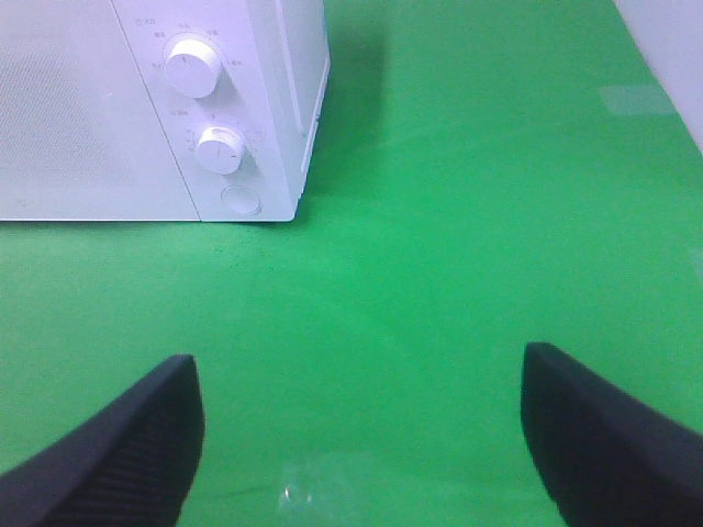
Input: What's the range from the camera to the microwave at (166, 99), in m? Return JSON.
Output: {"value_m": 0.413}
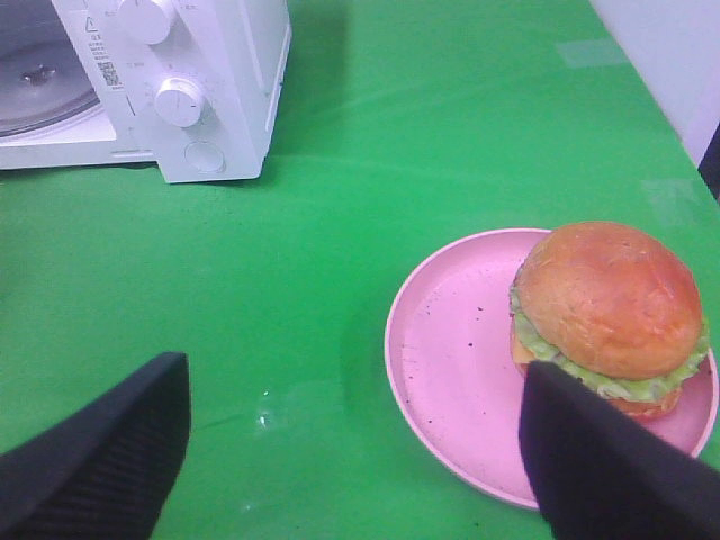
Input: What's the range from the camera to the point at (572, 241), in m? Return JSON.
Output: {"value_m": 0.340}
